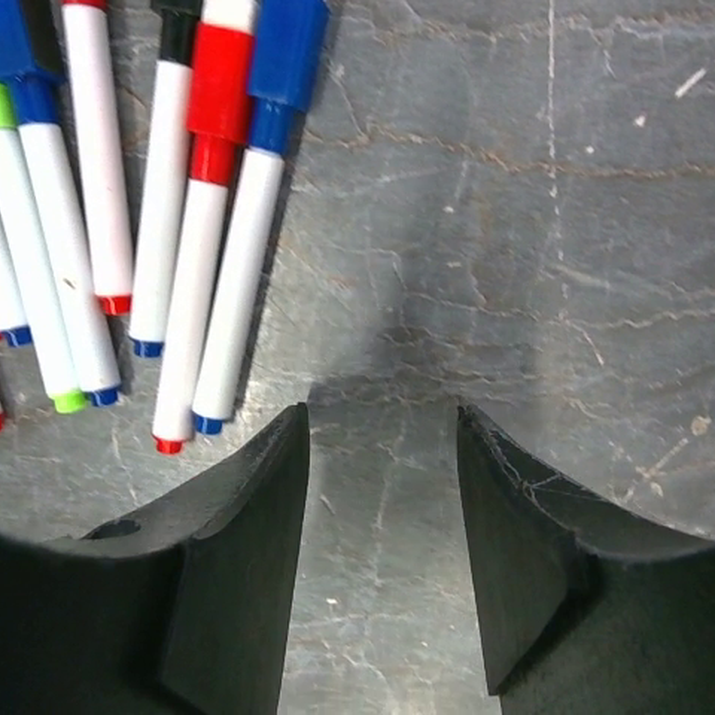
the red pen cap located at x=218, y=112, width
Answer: 1.3 centimetres
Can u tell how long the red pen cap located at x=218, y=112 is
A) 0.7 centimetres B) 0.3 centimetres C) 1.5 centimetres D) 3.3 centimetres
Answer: D)
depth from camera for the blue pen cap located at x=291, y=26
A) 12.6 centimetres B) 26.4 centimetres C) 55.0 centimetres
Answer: A)
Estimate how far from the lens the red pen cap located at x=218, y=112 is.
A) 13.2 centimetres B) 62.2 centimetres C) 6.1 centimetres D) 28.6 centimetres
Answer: A)
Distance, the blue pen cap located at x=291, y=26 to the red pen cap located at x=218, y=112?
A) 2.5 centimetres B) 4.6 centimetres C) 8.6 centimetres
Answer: A)
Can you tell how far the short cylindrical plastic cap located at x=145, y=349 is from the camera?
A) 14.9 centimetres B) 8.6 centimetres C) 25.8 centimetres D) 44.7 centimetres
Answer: A)
